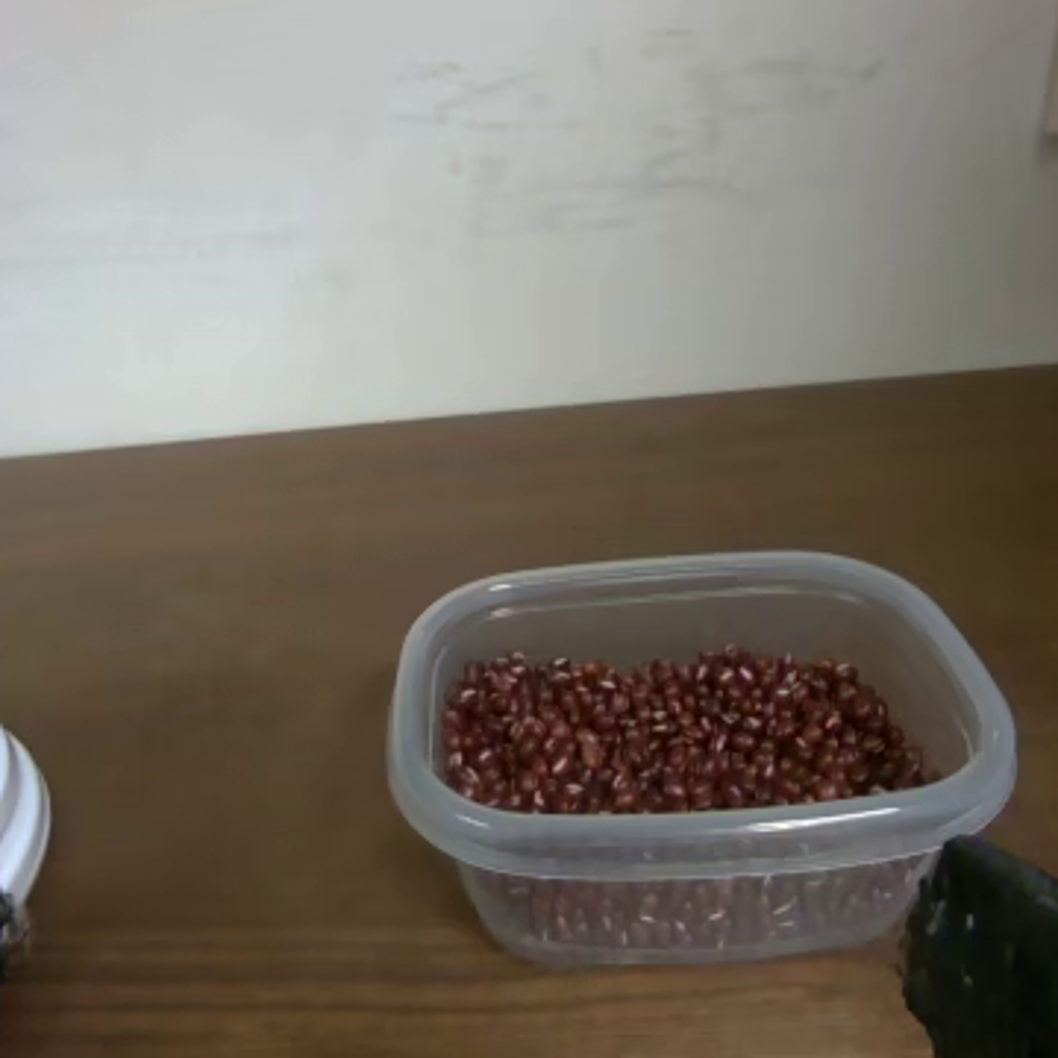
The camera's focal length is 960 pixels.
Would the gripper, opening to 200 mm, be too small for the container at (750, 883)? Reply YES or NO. NO.
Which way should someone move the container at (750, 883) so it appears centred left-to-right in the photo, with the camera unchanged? Left.
